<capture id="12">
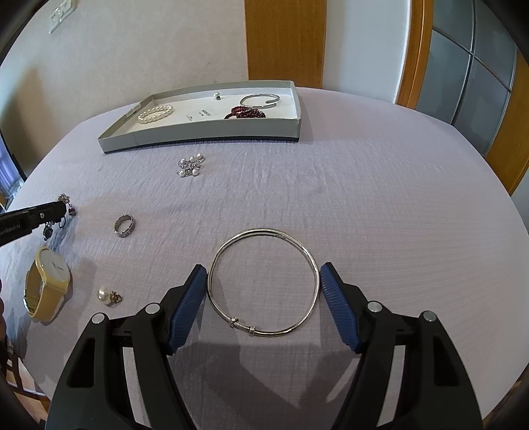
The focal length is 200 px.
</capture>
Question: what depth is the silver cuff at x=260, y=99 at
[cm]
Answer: Estimated at 31.7 cm.

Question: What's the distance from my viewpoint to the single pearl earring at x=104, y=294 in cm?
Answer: About 10.5 cm from the camera.

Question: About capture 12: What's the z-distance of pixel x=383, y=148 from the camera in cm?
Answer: Approximately 22.1 cm.

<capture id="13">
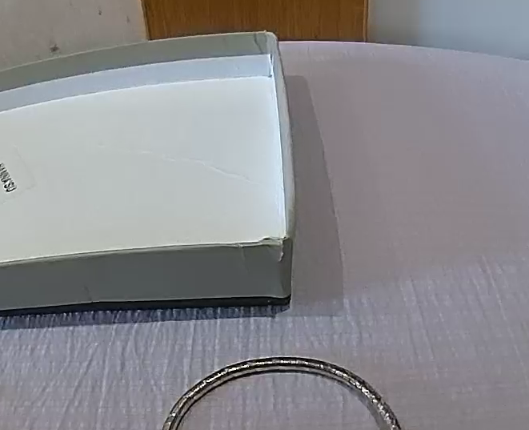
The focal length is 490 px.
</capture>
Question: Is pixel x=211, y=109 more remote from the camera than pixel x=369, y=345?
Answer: yes

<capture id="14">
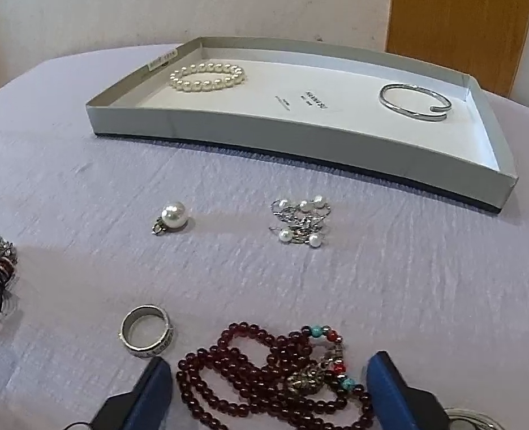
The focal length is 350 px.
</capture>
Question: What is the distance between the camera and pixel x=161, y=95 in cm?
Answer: The camera is 30.2 cm from pixel x=161, y=95.

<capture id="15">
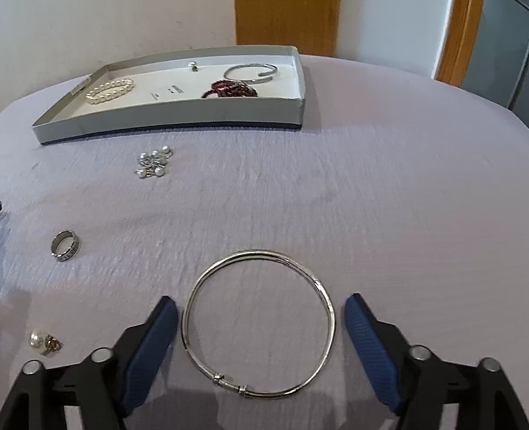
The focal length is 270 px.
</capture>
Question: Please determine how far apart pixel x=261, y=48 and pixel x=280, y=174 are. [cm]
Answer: It comes to 25.0 cm.

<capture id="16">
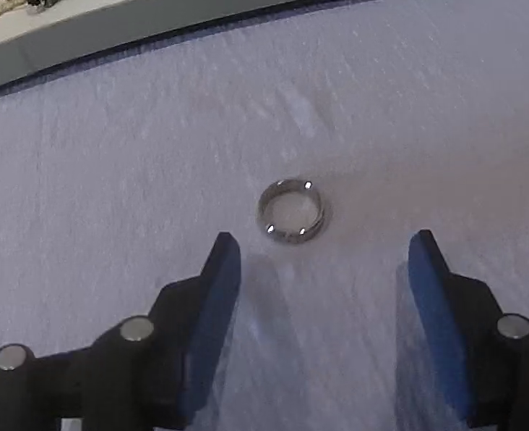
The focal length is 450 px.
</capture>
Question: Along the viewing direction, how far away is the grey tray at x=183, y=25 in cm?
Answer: Somewhere near 19.3 cm.

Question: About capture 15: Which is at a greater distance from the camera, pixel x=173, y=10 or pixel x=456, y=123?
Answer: pixel x=173, y=10

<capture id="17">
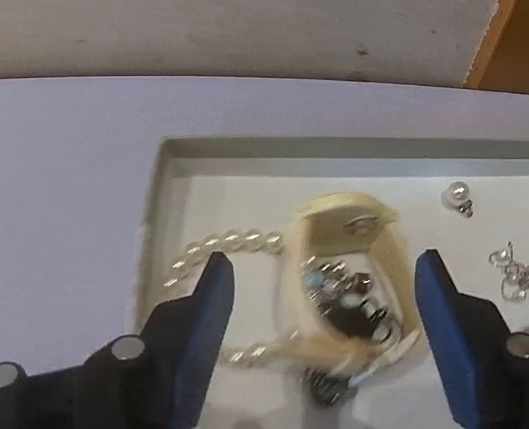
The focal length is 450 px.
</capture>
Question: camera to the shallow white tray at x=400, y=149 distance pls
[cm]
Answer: The depth is 22.0 cm.

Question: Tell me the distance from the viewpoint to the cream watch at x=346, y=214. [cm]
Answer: Approximately 18.2 cm.

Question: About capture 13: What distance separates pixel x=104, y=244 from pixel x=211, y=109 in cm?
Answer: That's roughly 11.0 cm.

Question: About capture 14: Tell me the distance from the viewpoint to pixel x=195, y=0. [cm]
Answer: Looks like 42.2 cm.

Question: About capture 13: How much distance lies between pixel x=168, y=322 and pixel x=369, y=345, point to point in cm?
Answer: It's about 6.4 cm.

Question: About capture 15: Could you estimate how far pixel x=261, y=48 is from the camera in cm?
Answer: Maybe 32.5 cm.

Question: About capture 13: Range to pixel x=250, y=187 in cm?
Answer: Close to 20.6 cm.

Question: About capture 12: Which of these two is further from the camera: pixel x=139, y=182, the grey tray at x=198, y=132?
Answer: The grey tray at x=198, y=132 is further away.

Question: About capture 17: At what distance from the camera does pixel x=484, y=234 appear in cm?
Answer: About 21.5 cm.

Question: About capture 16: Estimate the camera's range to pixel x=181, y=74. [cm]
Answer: Somewhere near 18.6 cm.

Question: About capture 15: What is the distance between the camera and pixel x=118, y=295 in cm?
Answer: Pixel x=118, y=295 sits about 12.3 cm away.

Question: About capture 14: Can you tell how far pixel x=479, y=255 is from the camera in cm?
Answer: Maybe 15.5 cm.

